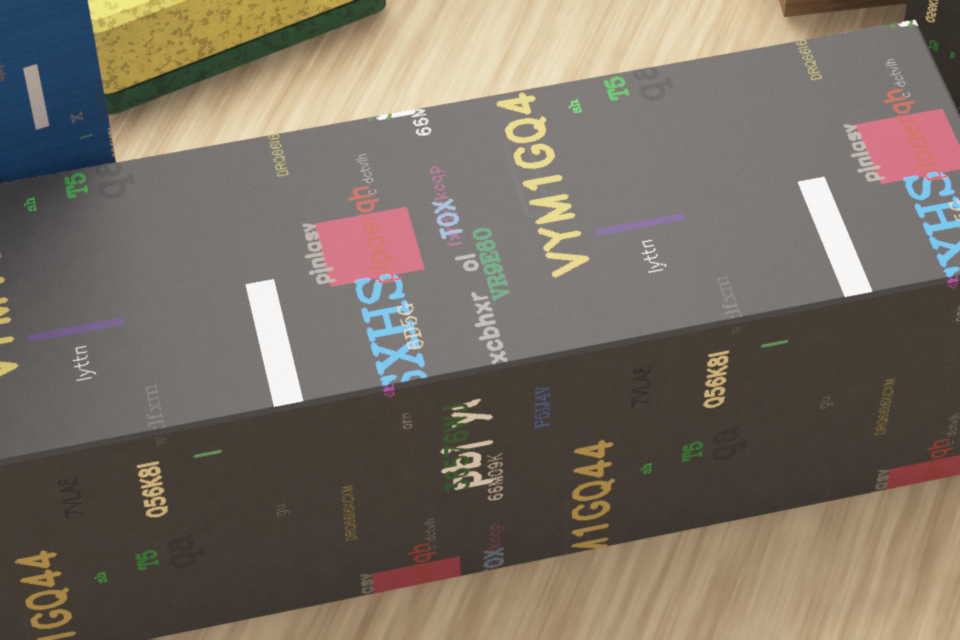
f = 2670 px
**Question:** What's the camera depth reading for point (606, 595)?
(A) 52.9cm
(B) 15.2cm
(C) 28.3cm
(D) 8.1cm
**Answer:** (A)

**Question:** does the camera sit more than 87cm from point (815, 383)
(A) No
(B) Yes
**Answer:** (A)

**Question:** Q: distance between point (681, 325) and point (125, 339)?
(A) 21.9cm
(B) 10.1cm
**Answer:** (B)

